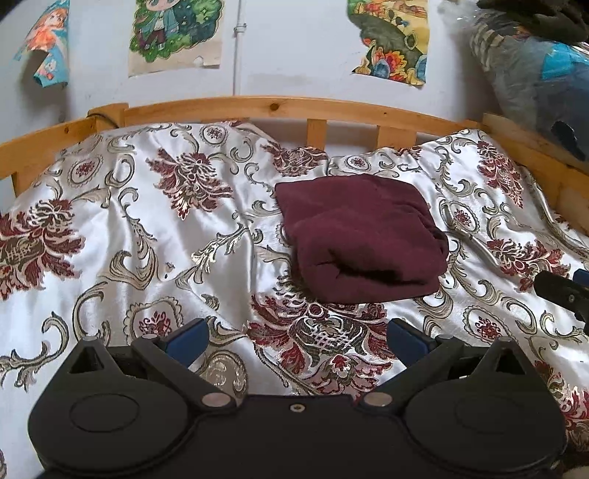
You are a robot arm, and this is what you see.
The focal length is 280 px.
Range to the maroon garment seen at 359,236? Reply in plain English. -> 11in.
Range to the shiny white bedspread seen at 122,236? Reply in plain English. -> 11in.
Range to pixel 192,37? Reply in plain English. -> 20in.
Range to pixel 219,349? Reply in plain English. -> 8in.
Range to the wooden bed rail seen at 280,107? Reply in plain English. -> 23in.
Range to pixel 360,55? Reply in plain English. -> 23in.
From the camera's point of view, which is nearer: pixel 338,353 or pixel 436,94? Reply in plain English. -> Pixel 338,353 is closer.
